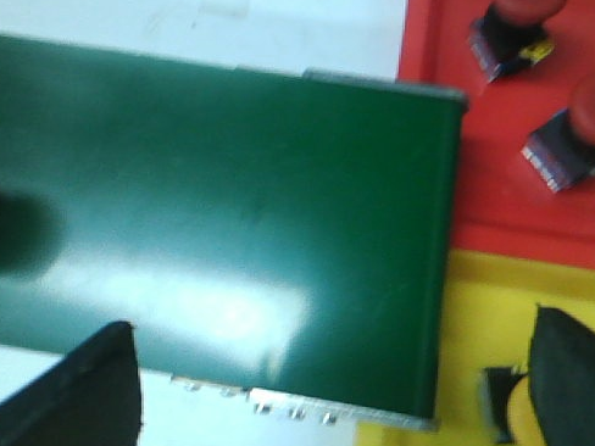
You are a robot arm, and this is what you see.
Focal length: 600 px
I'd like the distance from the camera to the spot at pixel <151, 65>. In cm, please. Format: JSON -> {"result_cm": 28.8}
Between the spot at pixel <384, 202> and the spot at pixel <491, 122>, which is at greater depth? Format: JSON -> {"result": "spot at pixel <491, 122>"}
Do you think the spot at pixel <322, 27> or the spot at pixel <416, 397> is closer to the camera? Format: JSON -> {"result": "spot at pixel <416, 397>"}
